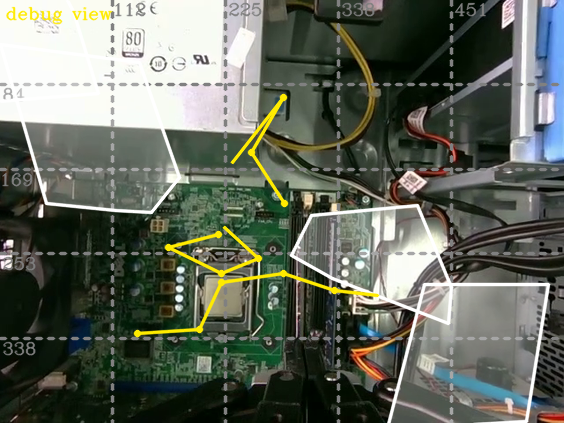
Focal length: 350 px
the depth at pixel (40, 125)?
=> approx. 142 millimeters
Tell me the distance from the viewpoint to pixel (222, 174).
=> approx. 283 millimeters
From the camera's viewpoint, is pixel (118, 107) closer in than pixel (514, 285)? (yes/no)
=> yes
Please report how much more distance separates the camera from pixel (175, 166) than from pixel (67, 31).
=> approx. 112 millimeters
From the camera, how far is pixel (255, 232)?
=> approx. 282 millimeters
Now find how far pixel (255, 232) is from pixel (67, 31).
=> approx. 180 millimeters
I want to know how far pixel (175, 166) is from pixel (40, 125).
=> approx. 110 millimeters
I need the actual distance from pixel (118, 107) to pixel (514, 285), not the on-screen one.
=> approx. 342 millimeters
